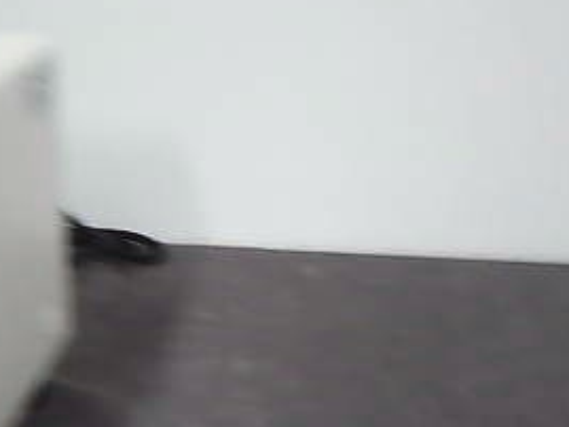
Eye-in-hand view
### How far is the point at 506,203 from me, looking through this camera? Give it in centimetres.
Depth: 74.1 centimetres.

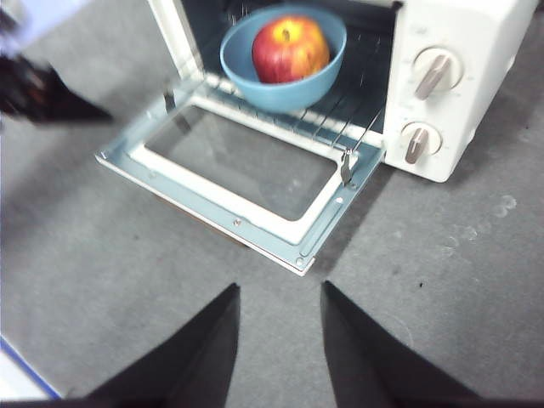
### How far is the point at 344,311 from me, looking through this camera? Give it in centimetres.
Depth: 9.9 centimetres.

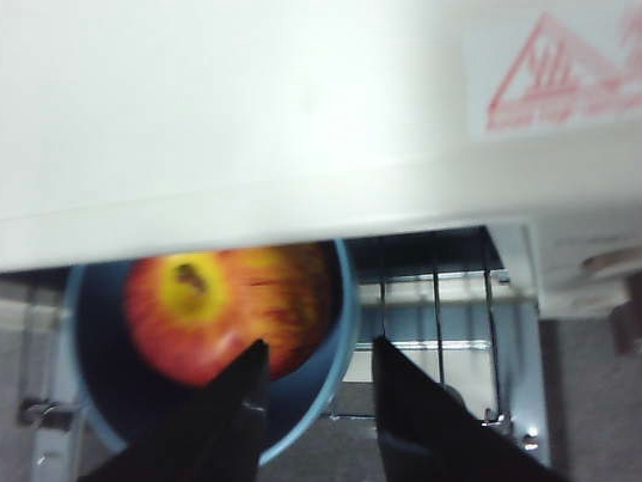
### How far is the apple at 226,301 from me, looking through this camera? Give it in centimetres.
Depth: 17.8 centimetres.

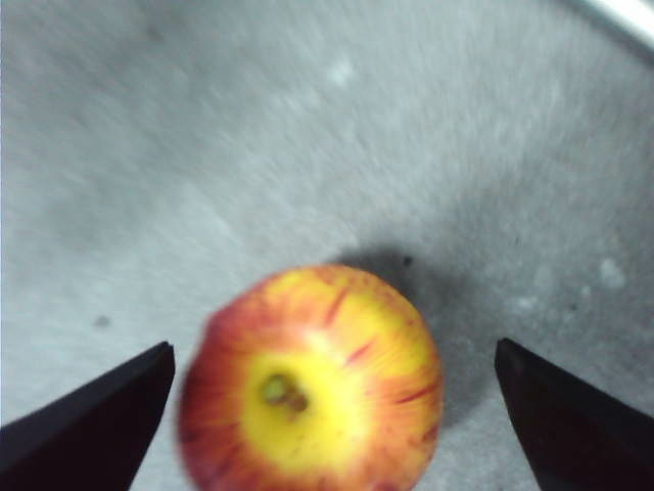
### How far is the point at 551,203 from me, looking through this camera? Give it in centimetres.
Depth: 16.2 centimetres.

